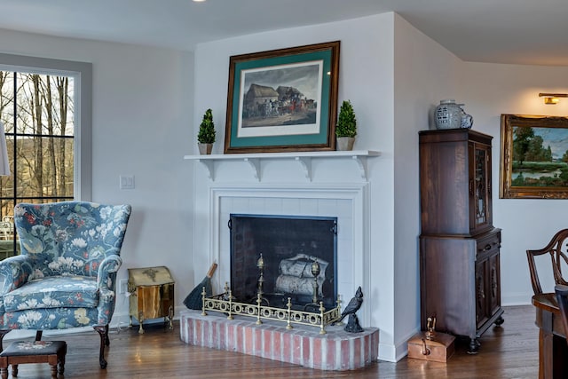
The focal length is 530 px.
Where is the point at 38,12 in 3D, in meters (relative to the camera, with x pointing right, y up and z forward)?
(-1.69, 1.22, 3.64)

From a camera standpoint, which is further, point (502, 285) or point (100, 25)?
point (502, 285)

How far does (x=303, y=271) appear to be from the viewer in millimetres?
4047

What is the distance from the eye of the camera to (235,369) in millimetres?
3416

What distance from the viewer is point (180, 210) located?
4.67 metres

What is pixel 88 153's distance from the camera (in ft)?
14.3

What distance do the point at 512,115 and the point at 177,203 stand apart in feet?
11.1

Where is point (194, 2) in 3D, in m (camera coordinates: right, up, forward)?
(-0.58, 1.21, 3.41)

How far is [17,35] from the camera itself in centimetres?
412

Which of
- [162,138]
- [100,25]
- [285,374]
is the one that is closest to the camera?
[285,374]

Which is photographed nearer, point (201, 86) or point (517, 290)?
point (201, 86)

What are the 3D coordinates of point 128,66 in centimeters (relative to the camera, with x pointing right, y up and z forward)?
(-133, 105, 451)

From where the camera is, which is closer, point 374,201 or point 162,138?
point 374,201

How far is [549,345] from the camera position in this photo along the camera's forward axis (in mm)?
2107

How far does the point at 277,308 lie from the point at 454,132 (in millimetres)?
1824

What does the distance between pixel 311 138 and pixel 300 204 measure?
1.68ft

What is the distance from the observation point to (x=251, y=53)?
4148mm

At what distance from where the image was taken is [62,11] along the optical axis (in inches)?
142

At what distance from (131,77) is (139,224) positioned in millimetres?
1254

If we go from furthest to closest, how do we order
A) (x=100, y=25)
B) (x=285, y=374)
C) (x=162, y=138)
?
(x=162, y=138), (x=100, y=25), (x=285, y=374)

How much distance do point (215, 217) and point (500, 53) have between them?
2978 mm

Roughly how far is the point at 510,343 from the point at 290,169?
212cm

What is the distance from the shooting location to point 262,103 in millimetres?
4082
